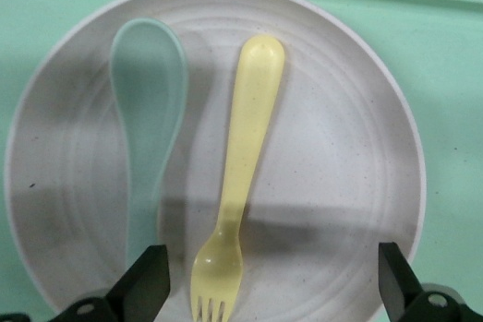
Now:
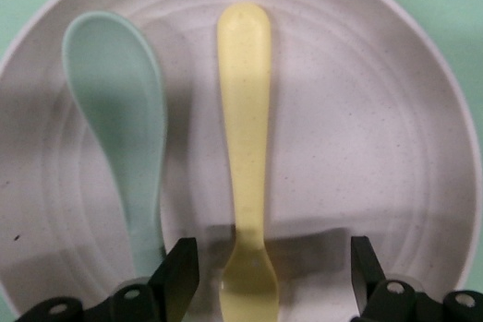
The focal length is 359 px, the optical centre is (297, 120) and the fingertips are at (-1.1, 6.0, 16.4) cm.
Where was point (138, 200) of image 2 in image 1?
[144, 176]
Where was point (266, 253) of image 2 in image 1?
[238, 243]
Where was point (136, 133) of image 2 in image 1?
[153, 120]
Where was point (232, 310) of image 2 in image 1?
[199, 283]
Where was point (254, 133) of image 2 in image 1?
[252, 142]
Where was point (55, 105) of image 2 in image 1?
[91, 82]
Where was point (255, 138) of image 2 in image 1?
[251, 147]
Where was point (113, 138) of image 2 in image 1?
[134, 121]
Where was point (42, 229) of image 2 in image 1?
[54, 182]
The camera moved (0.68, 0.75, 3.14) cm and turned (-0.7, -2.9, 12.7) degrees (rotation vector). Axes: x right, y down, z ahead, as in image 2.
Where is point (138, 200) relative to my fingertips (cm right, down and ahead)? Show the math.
Same point in image 1: (144, 176)
Lens distortion: small
Corrected for the turn = (144, 176) rotated by (0.7, 2.9, -12.7) degrees = (180, 200)
Disparity in x = 180 - 138 = 42 px
Pixels from centre = 180 - 297 = -117 px
Depth = (focal length × move right - pixels from centre × move ahead) / disparity = (359 × 0.68 - (-117) × 3.14) / 42 = (244.12 - (-367.38)) / 42 = 611.5 / 42 = 14.6 cm
Right of the camera = (x - centre x) × depth / focal length = (138 - 297) × 14.6 / 359 = -6.5 cm
Down from the camera = (y - centre y) × depth / focal length = (200 - 120) × 14.6 / 359 = 3.3 cm
Offset = (right, down, depth) - fingertips = (-6.5, 3.3, 14.6) - (-1.1, 6.0, 16.4) = (-5.4, -2.7, -1.8) cm
Between the fingers? no
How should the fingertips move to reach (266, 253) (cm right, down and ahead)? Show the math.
Same point in image 1: (238, 243)
Lens distortion: small
Corrected for the turn = (238, 243) rotated by (0.7, 2.9, -12.7) degrees = (284, 245)
Disparity in x = 284 - 266 = 18 px
Pixels from centre = 284 - 297 = -13 px
Depth = (focal length × move right - pixels from centre × move ahead) / disparity = (359 × 0.68 - (-13) × 3.14) / 18 = (244.12 - (-40.82)) / 18 = 284.94 / 18 = 15.8 cm
Right of the camera = (x - centre x) × depth / focal length = (266 - 297) × 15.8 / 359 = -1.4 cm
Down from the camera = (y - centre y) × depth / focal length = (253 - 120) × 15.8 / 359 = 5.9 cm
Offset = (right, down, depth) - fingertips = (-1.4, 5.9, 15.8) - (-1.1, 6.0, 16.4) = (-0.3, -0.1, -0.6) cm
Between the fingers? yes
